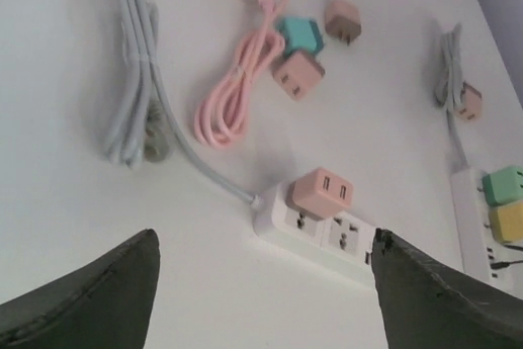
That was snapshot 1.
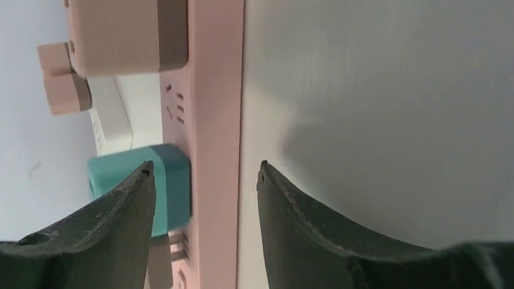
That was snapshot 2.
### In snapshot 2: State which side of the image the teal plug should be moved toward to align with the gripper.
Right

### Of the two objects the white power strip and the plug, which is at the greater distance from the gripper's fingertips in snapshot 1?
The plug

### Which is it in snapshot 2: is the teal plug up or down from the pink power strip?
Down

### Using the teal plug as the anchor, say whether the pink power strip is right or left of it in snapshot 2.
Right

